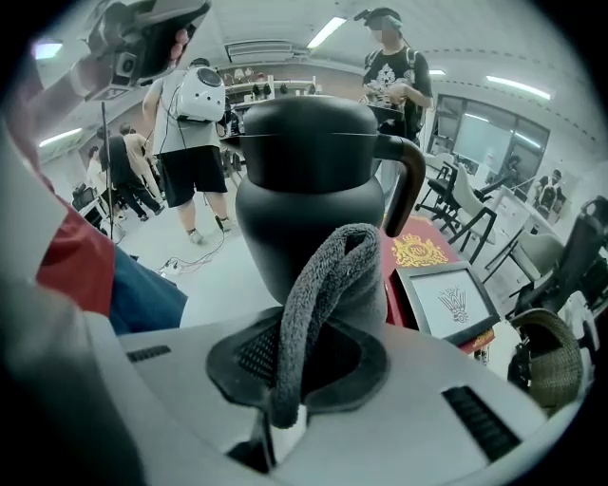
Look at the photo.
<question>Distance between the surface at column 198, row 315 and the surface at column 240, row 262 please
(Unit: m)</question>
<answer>My estimate is 0.515 metres.</answer>
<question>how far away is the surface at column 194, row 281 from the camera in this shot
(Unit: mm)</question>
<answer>The depth is 987 millimetres.</answer>
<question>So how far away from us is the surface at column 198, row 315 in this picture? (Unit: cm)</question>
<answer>Close to 79.1 centimetres.</answer>
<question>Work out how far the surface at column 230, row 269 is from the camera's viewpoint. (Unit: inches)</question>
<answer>It's about 41.8 inches away.</answer>
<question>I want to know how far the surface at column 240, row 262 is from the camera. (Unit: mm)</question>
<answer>I'd estimate 1107 millimetres.</answer>
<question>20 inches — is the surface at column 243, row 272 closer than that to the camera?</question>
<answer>no</answer>
